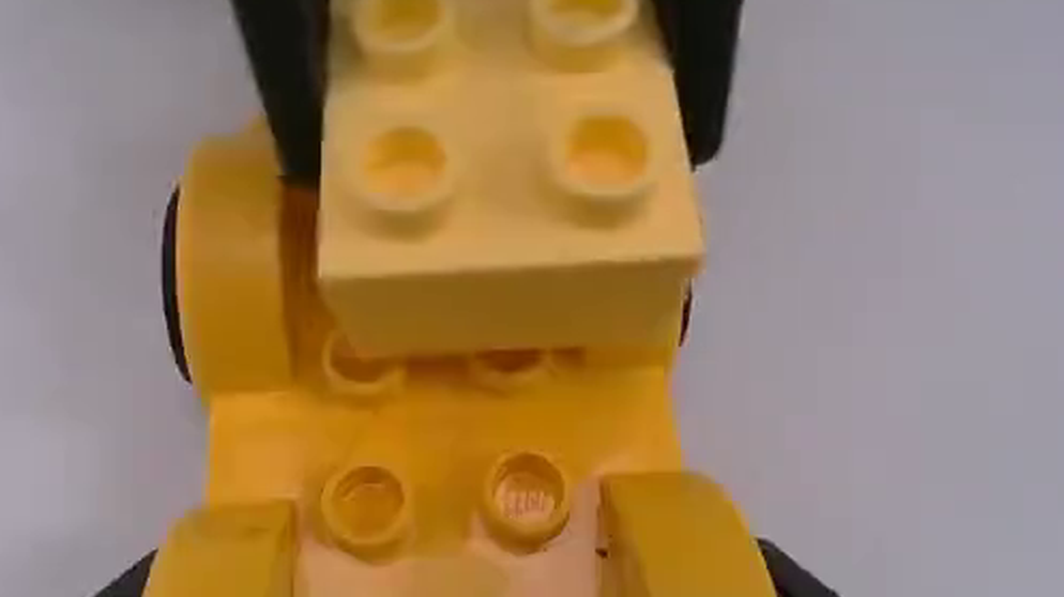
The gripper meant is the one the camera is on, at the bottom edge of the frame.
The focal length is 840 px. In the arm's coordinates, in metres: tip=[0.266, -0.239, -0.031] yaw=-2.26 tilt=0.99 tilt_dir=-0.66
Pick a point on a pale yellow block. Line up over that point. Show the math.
Pale yellow block: pixel (508, 234)
Spot straight below the gripper: (463, 589)
Error right in the picture ≈ 0.005 m
Error up in the picture ≈ 0.021 m
Picture right, in the arm's axes = (cos(yaw), sin(yaw)) = (cos(-2.26), sin(-2.26)) = (-0.636, -0.772)
Picture up, in the arm's axes = (-sin(yaw), cos(yaw)) = (0.772, -0.636)
Move = error right × picture right + error up × picture up = 0.005 × (-0.636, -0.772) + 0.021 × (0.772, -0.636) = (0.013, -0.017) m
Target = tip + move = (0.266, -0.239) + (0.013, -0.017) = (0.279, -0.256) m
Length of the move = √(0.013² + (-0.017)²) = 0.021 m
Lined up already (within 0.02 m)? 0.021 ≥ 0.02, so no
